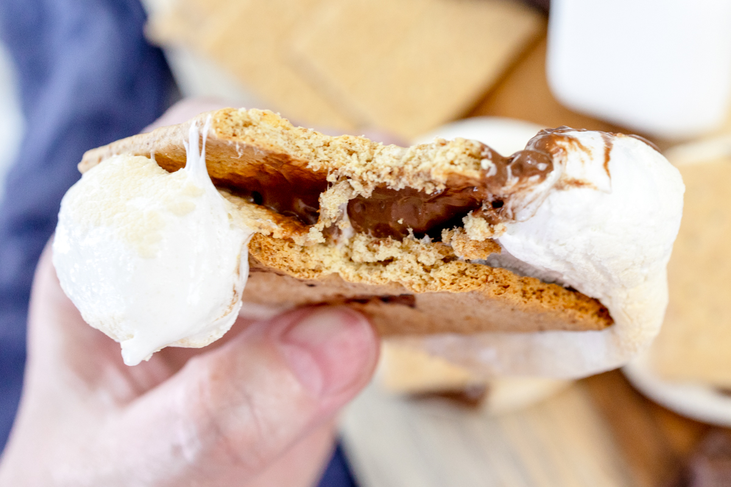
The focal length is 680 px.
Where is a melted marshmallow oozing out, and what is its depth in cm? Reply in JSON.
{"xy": [152, 253], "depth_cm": 7.4}
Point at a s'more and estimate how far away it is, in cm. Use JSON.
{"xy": [377, 240], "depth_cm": 8.3}
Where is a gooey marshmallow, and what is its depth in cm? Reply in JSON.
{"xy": [588, 255], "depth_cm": 7.5}
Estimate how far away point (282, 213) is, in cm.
8.4
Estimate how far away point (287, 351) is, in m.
0.110
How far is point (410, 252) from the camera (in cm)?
8.2
